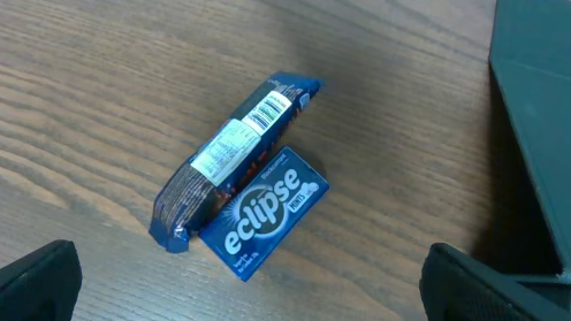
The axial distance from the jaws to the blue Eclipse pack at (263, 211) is 11 cm.
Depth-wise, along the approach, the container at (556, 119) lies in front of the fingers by 15 cm.
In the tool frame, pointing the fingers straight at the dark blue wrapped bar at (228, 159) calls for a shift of 1 cm to the left and 4 cm down.
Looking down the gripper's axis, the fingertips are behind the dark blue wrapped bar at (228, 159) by 13 cm.
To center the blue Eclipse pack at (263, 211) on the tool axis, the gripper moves 1 cm to the right and 7 cm down.
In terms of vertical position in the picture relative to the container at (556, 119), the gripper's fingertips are further down.
